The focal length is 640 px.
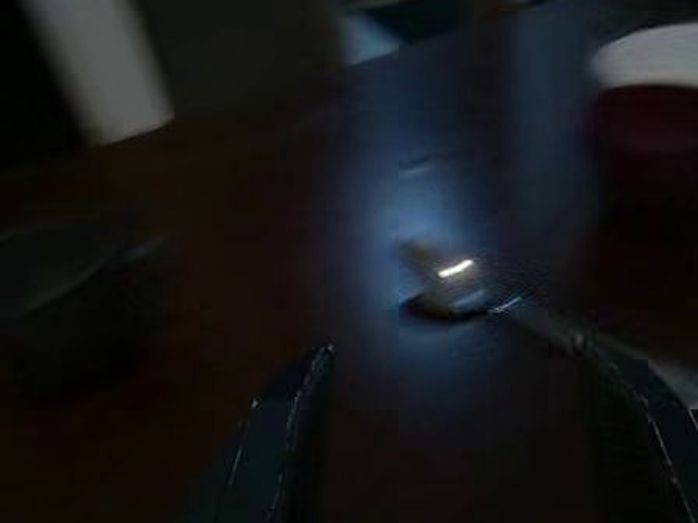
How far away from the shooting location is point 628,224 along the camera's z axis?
388 mm

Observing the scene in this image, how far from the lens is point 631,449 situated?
0.260 feet

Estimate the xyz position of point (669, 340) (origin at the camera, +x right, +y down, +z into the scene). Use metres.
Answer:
(0.160, 0.039, 0.303)

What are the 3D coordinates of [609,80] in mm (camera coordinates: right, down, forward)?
(227, -158, 540)

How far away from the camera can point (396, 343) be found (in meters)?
0.336

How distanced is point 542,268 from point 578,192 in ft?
0.302

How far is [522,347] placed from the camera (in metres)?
0.317

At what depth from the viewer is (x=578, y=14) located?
76.5cm

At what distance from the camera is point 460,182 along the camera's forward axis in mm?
463

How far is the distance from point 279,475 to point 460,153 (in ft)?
1.477

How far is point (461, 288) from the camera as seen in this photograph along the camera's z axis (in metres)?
0.363

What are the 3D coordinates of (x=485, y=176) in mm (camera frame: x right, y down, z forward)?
(101, -62, 464)

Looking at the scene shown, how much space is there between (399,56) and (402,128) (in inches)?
9.02

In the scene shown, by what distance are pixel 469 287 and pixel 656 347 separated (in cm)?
10.6

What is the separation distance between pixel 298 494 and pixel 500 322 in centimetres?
27.2

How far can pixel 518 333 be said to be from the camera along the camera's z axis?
12.83 inches

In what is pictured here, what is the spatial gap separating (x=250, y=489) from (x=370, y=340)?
269 mm

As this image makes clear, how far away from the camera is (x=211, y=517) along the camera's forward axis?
0.071 metres
